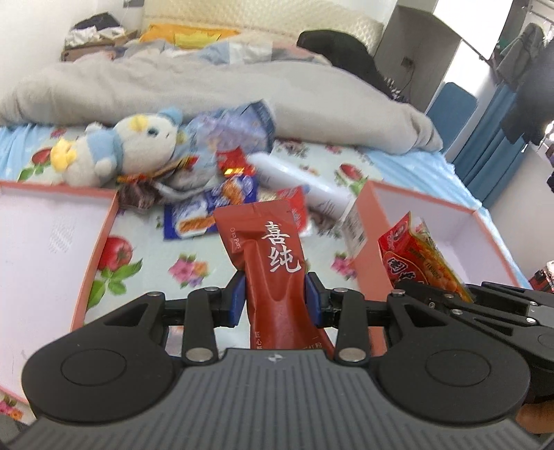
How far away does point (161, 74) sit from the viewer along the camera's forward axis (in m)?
0.611

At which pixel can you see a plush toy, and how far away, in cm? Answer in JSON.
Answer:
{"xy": [117, 152], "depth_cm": 37.4}

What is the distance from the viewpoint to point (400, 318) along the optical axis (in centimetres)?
7.6

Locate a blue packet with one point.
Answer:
(211, 211)

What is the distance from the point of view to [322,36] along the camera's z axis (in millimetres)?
1065

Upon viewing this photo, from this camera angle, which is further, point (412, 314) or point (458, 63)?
point (458, 63)

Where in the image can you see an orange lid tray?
(48,242)

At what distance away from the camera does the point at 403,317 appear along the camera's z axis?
0.077 metres

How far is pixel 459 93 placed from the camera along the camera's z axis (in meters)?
1.375

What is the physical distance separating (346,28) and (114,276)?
6.949 ft

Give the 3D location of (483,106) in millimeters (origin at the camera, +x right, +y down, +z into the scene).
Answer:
(1935, -1028, 1663)

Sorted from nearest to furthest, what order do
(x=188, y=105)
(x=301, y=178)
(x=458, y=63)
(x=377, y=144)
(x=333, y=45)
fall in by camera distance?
(x=301, y=178) < (x=188, y=105) < (x=377, y=144) < (x=333, y=45) < (x=458, y=63)

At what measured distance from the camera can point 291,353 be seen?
61 mm

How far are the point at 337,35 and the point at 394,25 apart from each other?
104.3cm

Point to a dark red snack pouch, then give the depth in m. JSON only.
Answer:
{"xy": [274, 263], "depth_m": 0.159}

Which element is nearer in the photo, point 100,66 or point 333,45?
point 100,66

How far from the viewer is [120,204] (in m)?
0.381

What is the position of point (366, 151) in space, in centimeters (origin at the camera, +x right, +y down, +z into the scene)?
(28.3, -20.7, 76.3)

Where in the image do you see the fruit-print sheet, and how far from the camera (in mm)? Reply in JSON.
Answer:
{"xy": [145, 256], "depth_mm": 341}

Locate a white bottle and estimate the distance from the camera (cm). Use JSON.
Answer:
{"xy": [304, 183], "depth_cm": 48.2}

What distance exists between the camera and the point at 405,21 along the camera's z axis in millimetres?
1472

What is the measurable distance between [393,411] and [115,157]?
467mm

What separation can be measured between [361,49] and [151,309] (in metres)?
1.375
